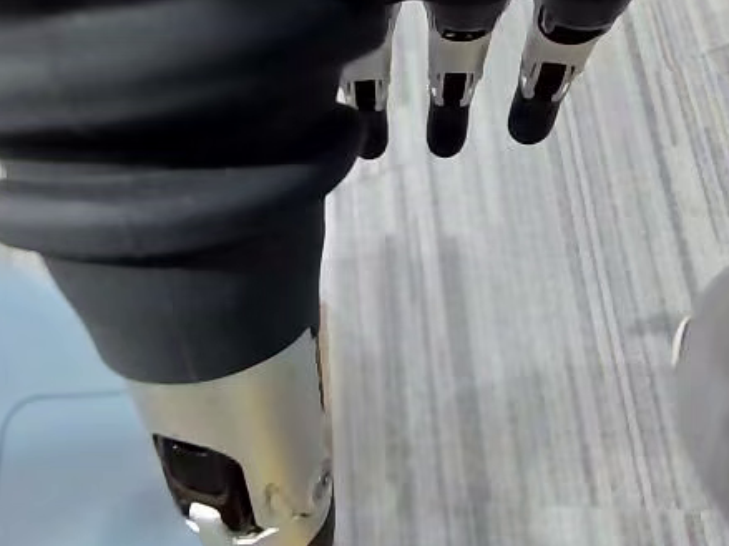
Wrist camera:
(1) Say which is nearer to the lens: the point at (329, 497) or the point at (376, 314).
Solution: the point at (329, 497)
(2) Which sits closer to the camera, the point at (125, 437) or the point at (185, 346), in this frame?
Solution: the point at (185, 346)
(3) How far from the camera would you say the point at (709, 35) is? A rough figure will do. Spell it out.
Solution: five hundred thirty-four millimetres
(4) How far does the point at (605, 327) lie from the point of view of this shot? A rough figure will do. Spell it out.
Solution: five hundred forty-one millimetres
